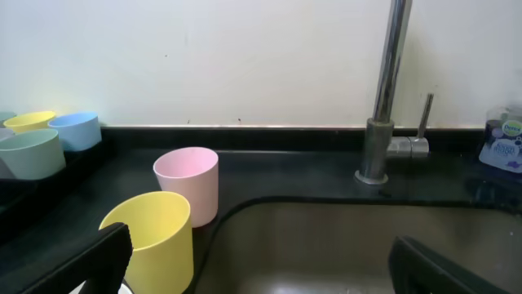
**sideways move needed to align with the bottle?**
Right: 30.5 centimeters

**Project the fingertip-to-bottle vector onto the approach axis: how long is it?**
25.1 centimeters

